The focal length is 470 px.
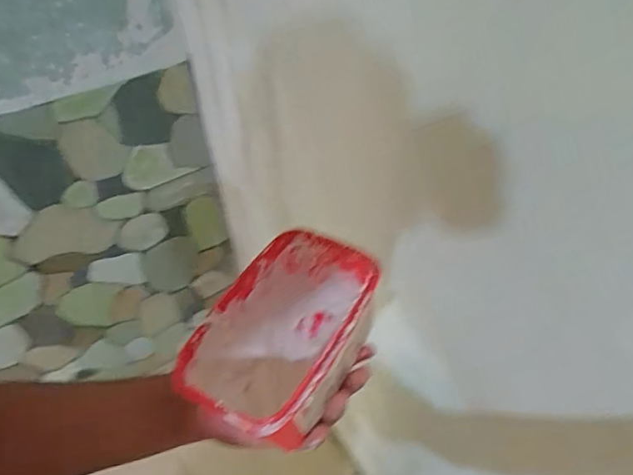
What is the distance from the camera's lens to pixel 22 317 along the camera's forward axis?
1.142 m

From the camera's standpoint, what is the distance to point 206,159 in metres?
1.169

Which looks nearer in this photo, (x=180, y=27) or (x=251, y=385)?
(x=251, y=385)

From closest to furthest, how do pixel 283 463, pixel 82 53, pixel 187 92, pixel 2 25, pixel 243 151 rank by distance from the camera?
pixel 2 25 < pixel 82 53 < pixel 187 92 < pixel 243 151 < pixel 283 463

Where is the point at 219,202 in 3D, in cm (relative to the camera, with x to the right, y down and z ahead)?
(-24.7, -9.1, 125.3)

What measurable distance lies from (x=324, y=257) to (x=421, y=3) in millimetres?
521

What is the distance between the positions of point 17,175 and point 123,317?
54.4cm

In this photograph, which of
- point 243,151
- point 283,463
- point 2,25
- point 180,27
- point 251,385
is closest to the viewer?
point 251,385

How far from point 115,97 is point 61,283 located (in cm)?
46.3

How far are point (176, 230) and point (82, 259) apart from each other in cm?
22.8

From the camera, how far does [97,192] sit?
3.464 ft

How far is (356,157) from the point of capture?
3.710 ft

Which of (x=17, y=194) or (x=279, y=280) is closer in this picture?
(x=279, y=280)

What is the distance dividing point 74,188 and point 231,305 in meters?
0.780

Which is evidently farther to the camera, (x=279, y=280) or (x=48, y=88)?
(x=48, y=88)

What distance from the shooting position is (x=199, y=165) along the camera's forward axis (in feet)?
3.824

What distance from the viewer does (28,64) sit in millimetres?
820

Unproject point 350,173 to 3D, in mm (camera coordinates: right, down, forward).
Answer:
(86, -157, 1166)

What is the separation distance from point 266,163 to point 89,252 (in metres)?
0.456

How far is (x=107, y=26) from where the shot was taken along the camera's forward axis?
0.844m

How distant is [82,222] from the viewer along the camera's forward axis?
3.535 feet

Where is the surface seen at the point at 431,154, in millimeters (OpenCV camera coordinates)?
(257, -183, 1029)

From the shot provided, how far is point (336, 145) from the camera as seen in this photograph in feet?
3.657
